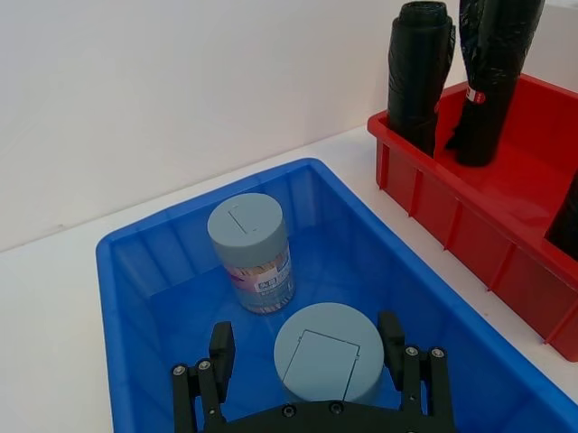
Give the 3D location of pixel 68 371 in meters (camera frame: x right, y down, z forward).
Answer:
(-0.162, 0.117, 0.256)

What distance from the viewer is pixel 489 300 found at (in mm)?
260

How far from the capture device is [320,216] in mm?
306

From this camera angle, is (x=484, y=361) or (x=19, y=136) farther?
(x=19, y=136)

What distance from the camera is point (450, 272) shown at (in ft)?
0.923

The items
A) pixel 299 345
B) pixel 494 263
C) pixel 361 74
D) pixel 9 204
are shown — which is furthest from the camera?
pixel 361 74

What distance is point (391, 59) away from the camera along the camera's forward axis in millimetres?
272

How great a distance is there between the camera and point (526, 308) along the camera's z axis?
0.779ft

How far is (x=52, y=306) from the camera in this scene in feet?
0.982

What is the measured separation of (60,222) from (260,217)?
0.255 meters

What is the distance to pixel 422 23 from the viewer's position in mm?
242

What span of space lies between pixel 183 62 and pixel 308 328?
0.869 feet

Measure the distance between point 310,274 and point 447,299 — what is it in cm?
12.5

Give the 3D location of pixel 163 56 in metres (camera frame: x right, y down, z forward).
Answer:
(-0.111, -0.137, 0.311)

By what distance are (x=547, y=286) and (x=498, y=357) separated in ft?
0.274

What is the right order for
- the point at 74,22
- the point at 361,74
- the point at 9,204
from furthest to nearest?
the point at 361,74 > the point at 9,204 > the point at 74,22

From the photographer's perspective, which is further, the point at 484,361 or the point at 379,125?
the point at 379,125

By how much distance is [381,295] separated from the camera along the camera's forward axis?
0.249 m

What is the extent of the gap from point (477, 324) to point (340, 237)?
126 mm

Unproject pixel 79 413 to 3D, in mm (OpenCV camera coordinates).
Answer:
(-141, 135, 235)

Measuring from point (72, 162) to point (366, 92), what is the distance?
0.325 metres

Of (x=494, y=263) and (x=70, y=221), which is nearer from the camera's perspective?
(x=494, y=263)

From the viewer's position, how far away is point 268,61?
1.160 feet
